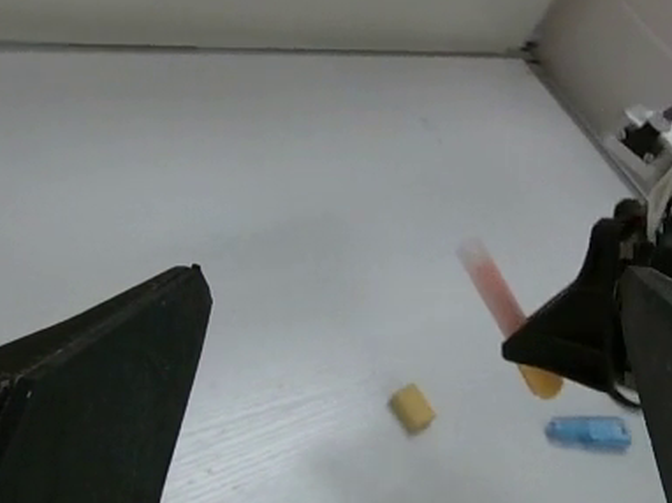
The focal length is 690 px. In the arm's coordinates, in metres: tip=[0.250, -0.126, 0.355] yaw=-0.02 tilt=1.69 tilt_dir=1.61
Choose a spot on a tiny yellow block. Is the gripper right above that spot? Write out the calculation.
Tiny yellow block: at (409, 405)
Spot straight below the gripper: below the image
Error right in the image: about 0.140 m
Error up in the image: about 0.183 m
Image right, in the arm's axes = (cos(yaw), sin(yaw)) = (cos(-0.02), sin(-0.02)) = (1.000, -0.020)
Image up, in the arm's axes = (-sin(yaw), cos(yaw)) = (0.020, 1.000)
Move = error right * image right + error up * image up = 0.140 * (1.000, -0.020) + 0.183 * (0.020, 1.000) = (0.144, 0.180) m
Target = tip + move = (0.250, -0.126) + (0.144, 0.180) = (0.394, 0.054) m
Distance to move = sqrt(0.144^2 + 0.180^2) = 0.231 m
Lined up (within 0.02 m)? 0.231 >= 0.02, so no
